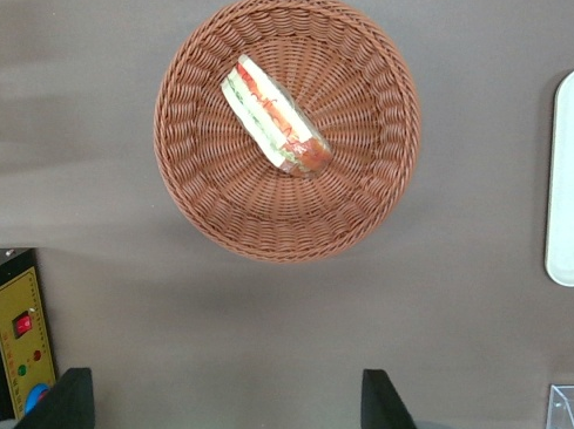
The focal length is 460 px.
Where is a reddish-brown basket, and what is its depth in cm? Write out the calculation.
Pixel: (340, 68)
Edges: (155, 127), (419, 127)
Size in pixels = 419 - 155 = 264 px
Real size ≈ 28.9 cm
Depth = focal length × real size / size in pixels = 460 × 28.9 / 264 = 50.4 cm
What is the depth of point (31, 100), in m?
0.566
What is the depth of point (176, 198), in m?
0.530
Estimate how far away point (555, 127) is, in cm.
53.0
